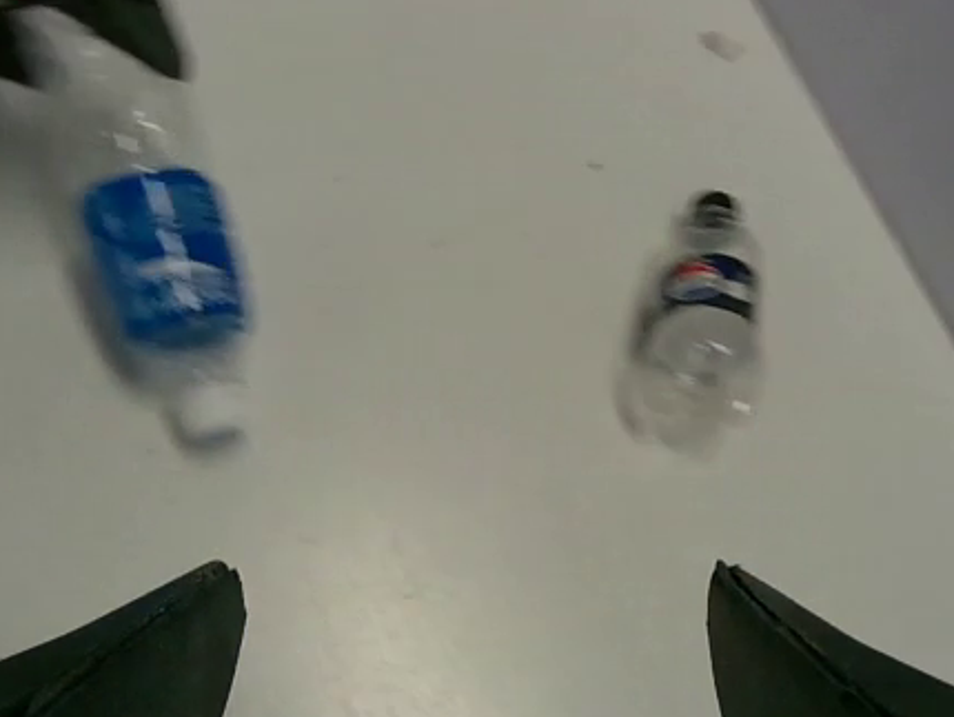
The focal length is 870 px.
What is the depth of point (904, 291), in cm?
57.5
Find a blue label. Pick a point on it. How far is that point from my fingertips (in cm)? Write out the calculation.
Where the fingertips would meet: at (474, 585), depth ≈ 14.9 cm
Blue label: at (158, 231), depth ≈ 39.8 cm
Forward = object depth − fingertip depth = 39.8 − 14.9 = 24.9 cm
Right of the fingertips ≈ -15.6 cm
Down from the fingertips ≈ -13.5 cm
Total distance = √(forward² + right² + down²) = √(24.9² + (-15.6)² + (-13.5)²) = 32.3 cm
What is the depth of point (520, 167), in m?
0.53
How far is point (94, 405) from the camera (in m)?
0.41
